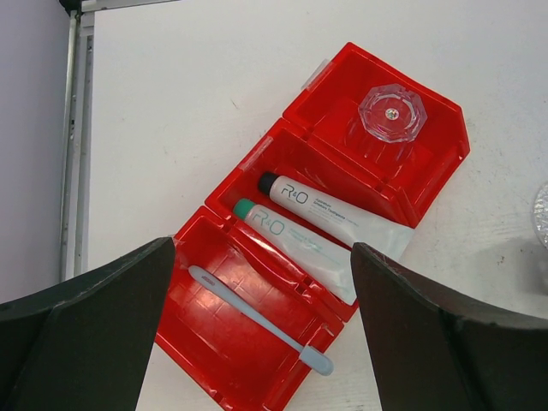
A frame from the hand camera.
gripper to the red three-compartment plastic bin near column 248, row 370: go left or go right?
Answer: left
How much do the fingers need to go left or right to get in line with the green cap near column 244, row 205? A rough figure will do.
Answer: left: 28mm
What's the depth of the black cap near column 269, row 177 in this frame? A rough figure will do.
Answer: 372mm
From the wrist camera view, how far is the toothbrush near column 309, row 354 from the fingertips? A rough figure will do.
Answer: 188mm
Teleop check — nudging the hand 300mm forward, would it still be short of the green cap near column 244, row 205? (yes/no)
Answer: no
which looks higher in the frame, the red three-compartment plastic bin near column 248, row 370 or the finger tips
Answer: the finger tips
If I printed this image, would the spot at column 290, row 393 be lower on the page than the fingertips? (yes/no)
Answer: yes
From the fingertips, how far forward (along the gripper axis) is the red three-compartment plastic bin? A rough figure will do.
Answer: 8mm
